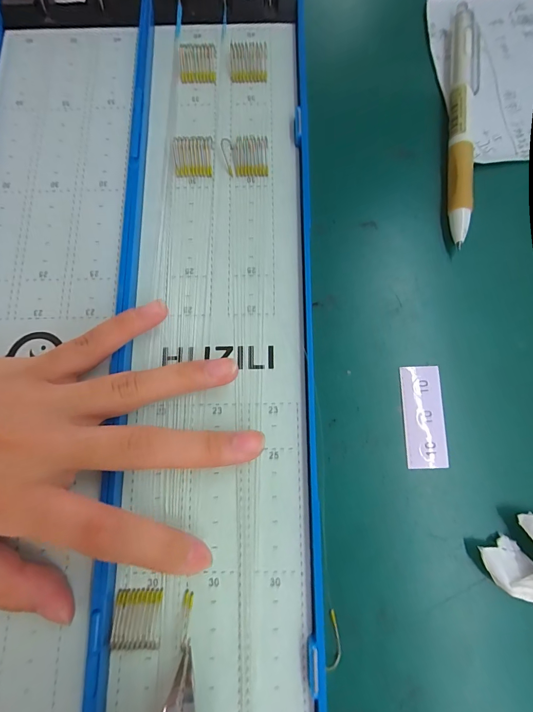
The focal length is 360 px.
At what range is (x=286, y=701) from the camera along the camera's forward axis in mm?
141

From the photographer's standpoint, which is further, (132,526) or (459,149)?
(459,149)

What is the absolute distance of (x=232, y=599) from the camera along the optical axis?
14.9 centimetres

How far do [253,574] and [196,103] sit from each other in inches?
9.37

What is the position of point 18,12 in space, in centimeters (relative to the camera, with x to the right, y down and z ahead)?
(-14.3, -19.8, 21.5)

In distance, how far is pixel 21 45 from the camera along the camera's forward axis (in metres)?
0.216

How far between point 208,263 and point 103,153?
88 millimetres

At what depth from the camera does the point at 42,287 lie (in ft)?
0.600

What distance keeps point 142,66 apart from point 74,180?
0.072 metres

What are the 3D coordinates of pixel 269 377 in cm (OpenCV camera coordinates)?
(0.2, 1.0, 16.9)

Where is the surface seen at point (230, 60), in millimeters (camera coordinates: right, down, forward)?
(-20, -164, 205)

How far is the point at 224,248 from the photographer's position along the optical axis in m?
0.183

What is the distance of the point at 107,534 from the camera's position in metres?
0.121

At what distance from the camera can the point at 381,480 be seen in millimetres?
161

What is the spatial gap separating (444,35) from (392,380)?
0.673 feet

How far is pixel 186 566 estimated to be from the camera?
5.27 inches

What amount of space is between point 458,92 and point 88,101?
199mm

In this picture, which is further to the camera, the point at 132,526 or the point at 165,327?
the point at 165,327

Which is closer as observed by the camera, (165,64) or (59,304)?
(59,304)

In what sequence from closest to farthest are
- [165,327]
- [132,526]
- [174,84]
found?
[132,526]
[165,327]
[174,84]

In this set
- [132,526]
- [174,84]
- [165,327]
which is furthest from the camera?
[174,84]

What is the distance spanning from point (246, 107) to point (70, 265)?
0.126 m

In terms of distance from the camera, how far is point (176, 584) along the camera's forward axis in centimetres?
15.1
